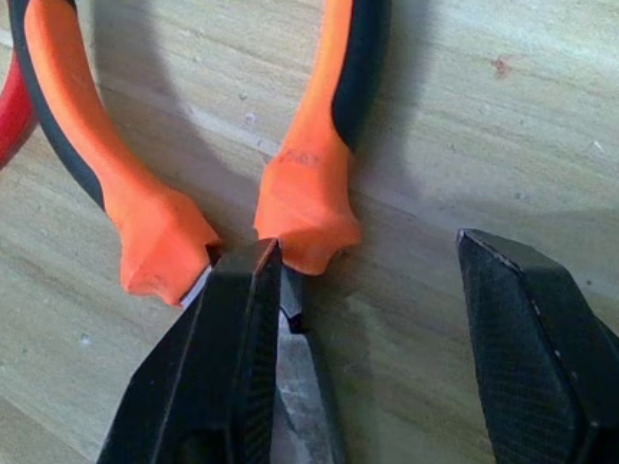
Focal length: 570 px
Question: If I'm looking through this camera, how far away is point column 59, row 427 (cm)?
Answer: 13.4

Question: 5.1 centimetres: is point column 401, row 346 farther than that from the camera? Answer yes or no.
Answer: yes

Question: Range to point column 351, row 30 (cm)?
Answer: 11.1

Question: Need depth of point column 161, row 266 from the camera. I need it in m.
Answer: 0.113

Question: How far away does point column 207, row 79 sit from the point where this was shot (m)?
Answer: 0.132

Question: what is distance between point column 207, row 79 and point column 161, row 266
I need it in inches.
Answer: 1.8

